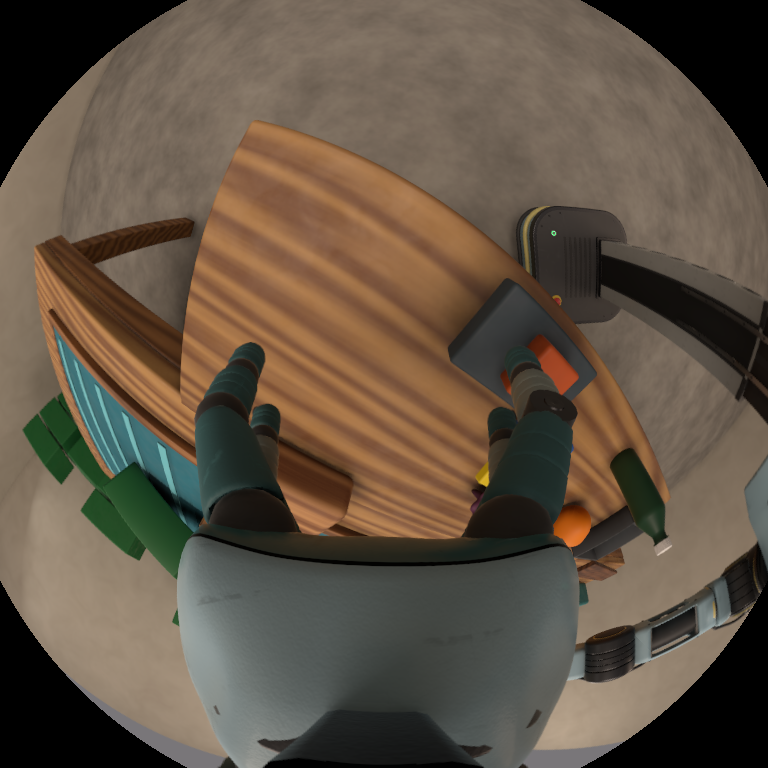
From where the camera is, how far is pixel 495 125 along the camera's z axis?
587 mm

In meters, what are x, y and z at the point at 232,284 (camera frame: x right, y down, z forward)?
(-0.170, -0.112, 0.243)

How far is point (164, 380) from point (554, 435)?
20.84 inches

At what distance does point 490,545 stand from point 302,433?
353mm

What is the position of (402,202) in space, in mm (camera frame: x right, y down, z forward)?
(16, -157, 187)

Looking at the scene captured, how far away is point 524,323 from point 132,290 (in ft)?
7.21

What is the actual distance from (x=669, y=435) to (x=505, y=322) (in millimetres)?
2724

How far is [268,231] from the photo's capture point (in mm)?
210

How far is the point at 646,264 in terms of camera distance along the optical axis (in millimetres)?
395

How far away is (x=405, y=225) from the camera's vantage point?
199 millimetres

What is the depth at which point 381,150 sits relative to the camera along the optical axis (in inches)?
28.41

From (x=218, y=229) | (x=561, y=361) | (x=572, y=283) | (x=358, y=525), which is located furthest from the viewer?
(x=572, y=283)

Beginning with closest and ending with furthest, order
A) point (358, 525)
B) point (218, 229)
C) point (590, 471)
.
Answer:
point (218, 229) < point (590, 471) < point (358, 525)

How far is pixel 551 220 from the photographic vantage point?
59.9cm

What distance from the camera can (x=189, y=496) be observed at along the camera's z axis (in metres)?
0.57

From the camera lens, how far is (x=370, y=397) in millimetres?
306

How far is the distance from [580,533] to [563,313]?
423 millimetres

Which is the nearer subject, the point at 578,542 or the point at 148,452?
the point at 578,542

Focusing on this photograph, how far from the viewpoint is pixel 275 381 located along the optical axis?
0.31 metres

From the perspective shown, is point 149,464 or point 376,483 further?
point 149,464

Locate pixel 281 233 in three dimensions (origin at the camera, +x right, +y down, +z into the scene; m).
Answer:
(-0.100, -0.147, 0.210)

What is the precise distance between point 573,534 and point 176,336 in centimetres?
89.6

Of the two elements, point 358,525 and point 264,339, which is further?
point 358,525
